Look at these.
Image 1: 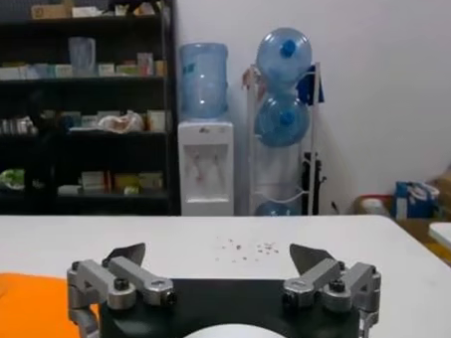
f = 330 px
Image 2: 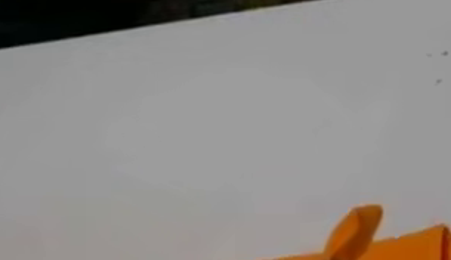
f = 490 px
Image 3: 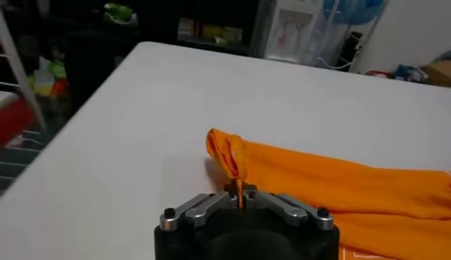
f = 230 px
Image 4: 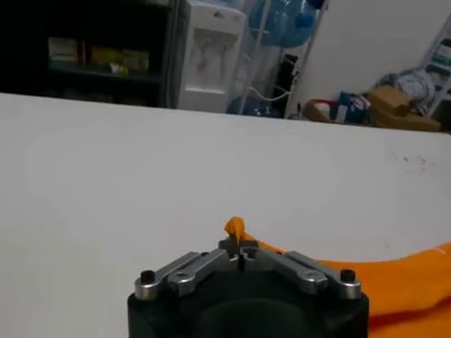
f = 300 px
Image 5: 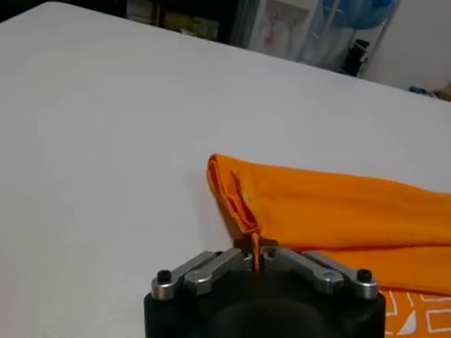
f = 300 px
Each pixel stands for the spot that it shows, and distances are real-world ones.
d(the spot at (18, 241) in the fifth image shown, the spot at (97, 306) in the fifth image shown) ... 0.06 metres.
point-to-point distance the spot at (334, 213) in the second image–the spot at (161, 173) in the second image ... 0.18 metres.
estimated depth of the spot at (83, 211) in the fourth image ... 0.34 metres.
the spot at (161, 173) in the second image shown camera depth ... 0.46 metres.
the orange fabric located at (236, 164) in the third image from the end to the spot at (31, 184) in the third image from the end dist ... 0.22 metres.
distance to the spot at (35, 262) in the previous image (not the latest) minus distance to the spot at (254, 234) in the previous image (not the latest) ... -0.09 metres.
